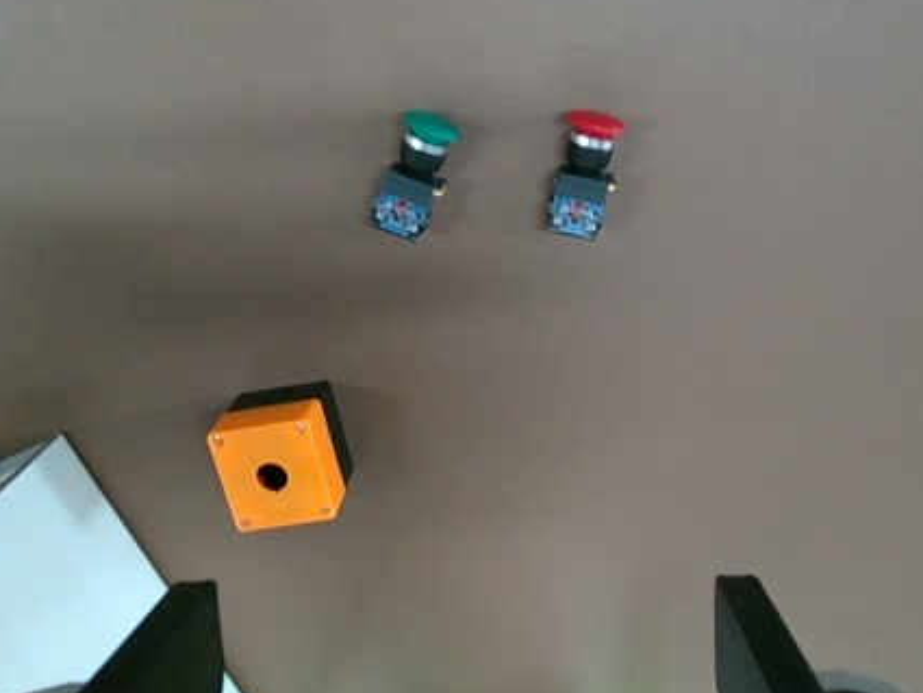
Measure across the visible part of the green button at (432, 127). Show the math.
Actual size ≈ 3.6 cm
Opposite edges: (407, 115), (458, 141)
Size in the image = √((458 - 407)² + (141 - 115)²) = 57 px
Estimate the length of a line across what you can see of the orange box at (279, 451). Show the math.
Actual size ≈ 9.8 cm
Opposite edges: (263, 391), (299, 523)
Size in the image = √((299 - 263)² + (523 - 391)²) = 137 px
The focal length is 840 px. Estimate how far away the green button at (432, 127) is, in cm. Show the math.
Depth = focal length · actual size / size in the image = 840 · 3.6 / 57 = 53.1 cm
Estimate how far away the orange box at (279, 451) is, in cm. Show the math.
Depth = focal length · actual size / size in the image = 840 · 9.8 / 137 = 60.1 cm
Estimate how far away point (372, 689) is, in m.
0.712
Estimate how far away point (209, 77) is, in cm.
55.1
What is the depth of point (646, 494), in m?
0.645
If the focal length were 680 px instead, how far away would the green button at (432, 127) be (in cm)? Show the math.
Depth = focal length · actual size / size in the image = 680 · 3.6 / 57 = 42.9 cm
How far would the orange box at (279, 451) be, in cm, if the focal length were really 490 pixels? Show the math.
Depth = focal length · actual size / size in the image = 490 · 9.8 / 137 = 35.1 cm
